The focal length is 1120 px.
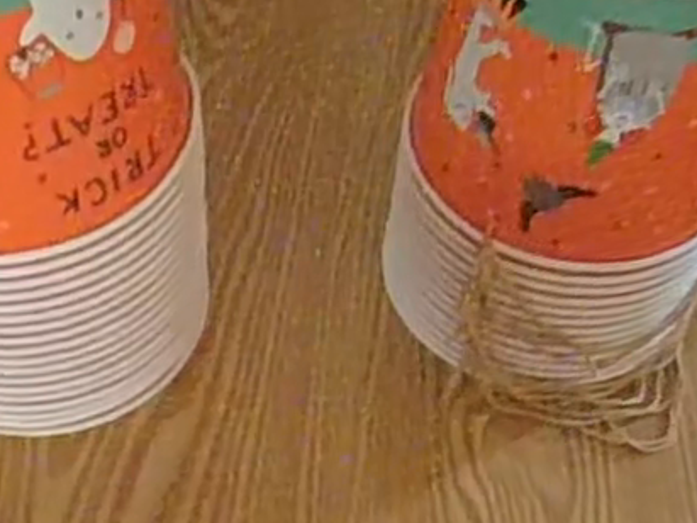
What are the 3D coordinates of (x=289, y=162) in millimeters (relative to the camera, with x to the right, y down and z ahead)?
(-35, -58, 664)

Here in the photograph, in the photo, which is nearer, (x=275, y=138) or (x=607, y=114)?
(x=607, y=114)

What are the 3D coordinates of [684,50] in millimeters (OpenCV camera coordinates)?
(125, -78, 417)

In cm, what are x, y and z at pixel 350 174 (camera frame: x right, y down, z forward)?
(0.1, -5.1, 65.6)

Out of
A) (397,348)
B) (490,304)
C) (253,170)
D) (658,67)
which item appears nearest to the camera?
(658,67)

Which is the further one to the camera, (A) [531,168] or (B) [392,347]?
(B) [392,347]

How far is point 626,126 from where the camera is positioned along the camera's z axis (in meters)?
0.44

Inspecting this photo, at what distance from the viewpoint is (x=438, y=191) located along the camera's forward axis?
1.665ft

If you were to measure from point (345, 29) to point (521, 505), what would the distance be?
0.35 m

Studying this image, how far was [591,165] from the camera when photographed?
0.45 meters

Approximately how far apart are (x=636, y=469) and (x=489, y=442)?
7.4 centimetres

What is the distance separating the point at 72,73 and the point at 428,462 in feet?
0.85

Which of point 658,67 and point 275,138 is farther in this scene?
point 275,138

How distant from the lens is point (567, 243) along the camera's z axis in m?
0.48

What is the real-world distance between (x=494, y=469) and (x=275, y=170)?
225 millimetres

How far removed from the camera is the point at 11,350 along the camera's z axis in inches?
18.58

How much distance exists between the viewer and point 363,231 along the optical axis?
629 mm

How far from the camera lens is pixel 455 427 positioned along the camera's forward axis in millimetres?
555

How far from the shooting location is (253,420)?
0.55 metres

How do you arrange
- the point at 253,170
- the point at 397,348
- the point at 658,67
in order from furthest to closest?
the point at 253,170 > the point at 397,348 > the point at 658,67

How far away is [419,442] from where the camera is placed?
0.55m

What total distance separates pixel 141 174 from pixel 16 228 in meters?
0.05

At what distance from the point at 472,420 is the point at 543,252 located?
11.2 cm
